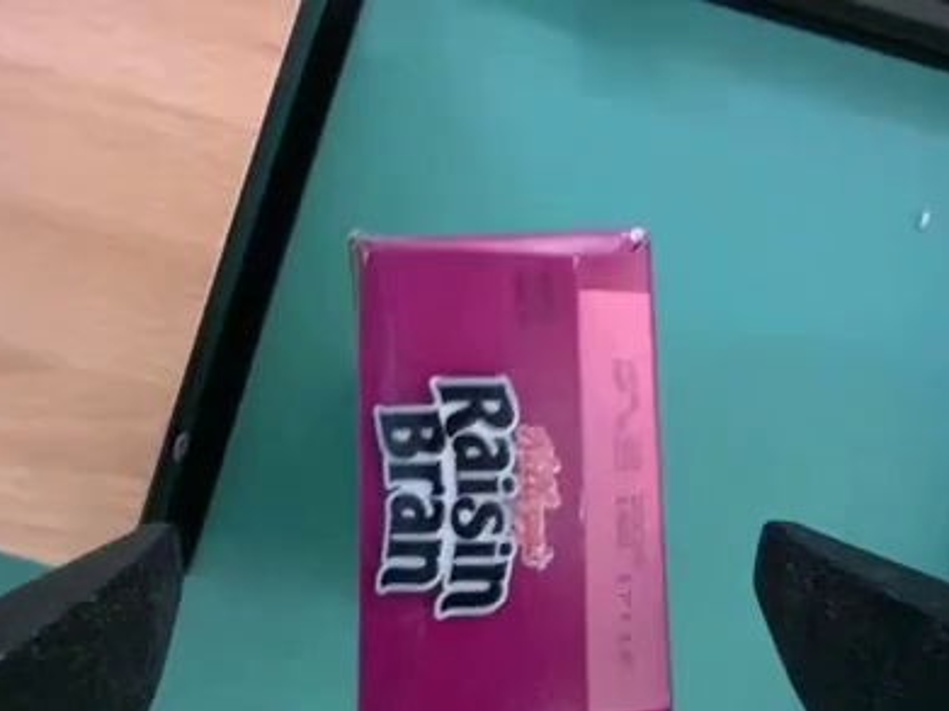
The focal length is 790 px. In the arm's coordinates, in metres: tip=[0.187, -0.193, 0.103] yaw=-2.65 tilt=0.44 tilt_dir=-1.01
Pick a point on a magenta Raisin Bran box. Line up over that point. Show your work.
Magenta Raisin Bran box: at (513, 493)
Spot straight below the gripper: (486, 573)
Gap right in the image ≈ 0.003 m
Gap up in the image ≈ 0.011 m
Image right, in the arm's axes = (cos(yaw), sin(yaw)) = (cos(-2.65), sin(-2.65)) = (-0.882, -0.472)
Image up, in the arm's axes = (-sin(yaw), cos(yaw)) = (0.472, -0.882)
Move = gap right * image right + gap up * image up = 0.003 * (-0.882, -0.472) + 0.011 * (0.472, -0.882) = (0.003, -0.011) m
Target = tip + move = (0.187, -0.193) + (0.003, -0.011) = (0.190, -0.204) m
Distance to move = sqrt(0.003^2 + (-0.011)^2) = 0.011 m
Lined up already (within 0.02 m)? 0.011 < 0.02, so yes
